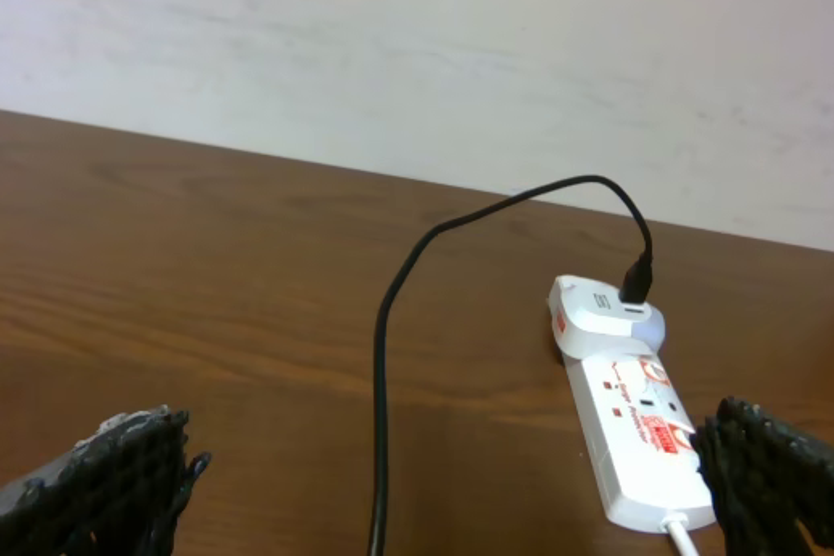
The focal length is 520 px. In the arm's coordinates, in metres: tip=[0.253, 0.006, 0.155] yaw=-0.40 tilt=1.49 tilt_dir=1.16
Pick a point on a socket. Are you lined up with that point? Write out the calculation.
Socket: pixel (639, 427)
Spot straight below the gripper: below the image
Offset right in the image ≈ 0.139 m
Offset up in the image ≈ 0.149 m
Image right, in the arm's axes = (cos(yaw), sin(yaw)) = (cos(-0.40), sin(-0.40)) = (0.921, -0.389)
Image up, in the arm's axes = (-sin(yaw), cos(yaw)) = (0.389, 0.921)
Move = offset right · image right + offset up · image up = 0.139 · (0.921, -0.389) + 0.149 · (0.389, 0.921) = (0.186, 0.083) m
New position = tip + move = (0.253, 0.006) + (0.186, 0.083) = (0.439, 0.089) m
Length of the move = √(0.186² + 0.083²) = 0.204 m
Lined up (within 0.02 m)? 0.204 ≥ 0.02, so no
